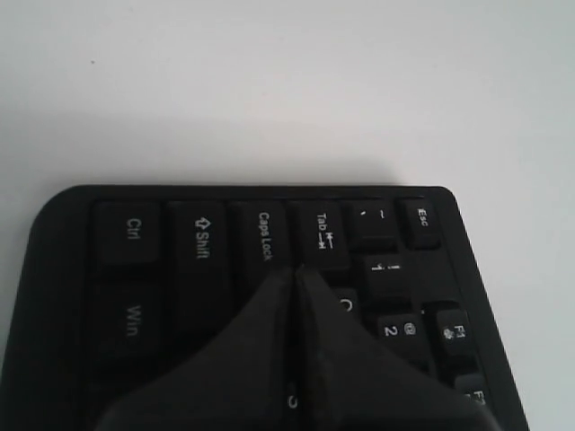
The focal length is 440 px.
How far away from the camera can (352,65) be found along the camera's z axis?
203 mm

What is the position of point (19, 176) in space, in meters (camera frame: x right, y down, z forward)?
(-0.081, -0.006, 0.136)

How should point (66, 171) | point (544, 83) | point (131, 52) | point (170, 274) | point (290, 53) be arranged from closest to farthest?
point (170, 274) < point (66, 171) < point (131, 52) < point (290, 53) < point (544, 83)

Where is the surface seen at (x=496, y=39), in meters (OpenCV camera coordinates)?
(0.116, -0.087, 0.247)

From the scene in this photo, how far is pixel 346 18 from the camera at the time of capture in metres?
0.215

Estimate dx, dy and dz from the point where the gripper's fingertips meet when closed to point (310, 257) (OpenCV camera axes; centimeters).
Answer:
(0.6, -1.6, 1.3)

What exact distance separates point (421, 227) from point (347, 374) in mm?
93

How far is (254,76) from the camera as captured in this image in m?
0.182

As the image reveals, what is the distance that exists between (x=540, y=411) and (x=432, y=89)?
141mm

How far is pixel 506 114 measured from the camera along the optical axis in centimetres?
22.2

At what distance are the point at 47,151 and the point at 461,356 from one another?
0.468 feet

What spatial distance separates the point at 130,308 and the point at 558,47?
0.909 feet

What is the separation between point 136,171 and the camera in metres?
0.149

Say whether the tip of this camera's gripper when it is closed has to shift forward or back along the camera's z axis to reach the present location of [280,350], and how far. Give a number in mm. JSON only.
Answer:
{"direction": "back", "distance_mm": 45}

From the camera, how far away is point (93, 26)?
0.168 m

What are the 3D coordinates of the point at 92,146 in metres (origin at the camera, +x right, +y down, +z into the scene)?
(-0.064, -0.017, 0.148)

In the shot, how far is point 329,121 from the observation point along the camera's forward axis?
185 millimetres

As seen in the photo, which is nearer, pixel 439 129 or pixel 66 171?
pixel 66 171

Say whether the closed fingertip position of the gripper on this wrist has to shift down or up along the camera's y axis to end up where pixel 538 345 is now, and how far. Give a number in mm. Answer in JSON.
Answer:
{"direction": "down", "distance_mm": 23}

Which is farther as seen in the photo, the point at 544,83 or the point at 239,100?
the point at 544,83

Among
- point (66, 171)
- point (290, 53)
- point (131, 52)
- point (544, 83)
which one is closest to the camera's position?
point (66, 171)

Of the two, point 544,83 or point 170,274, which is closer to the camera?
point 170,274

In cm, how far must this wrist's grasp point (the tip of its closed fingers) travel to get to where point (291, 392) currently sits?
1.8

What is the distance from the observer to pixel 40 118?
14.6 cm

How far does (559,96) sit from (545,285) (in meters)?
0.116

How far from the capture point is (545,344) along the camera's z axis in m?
0.172
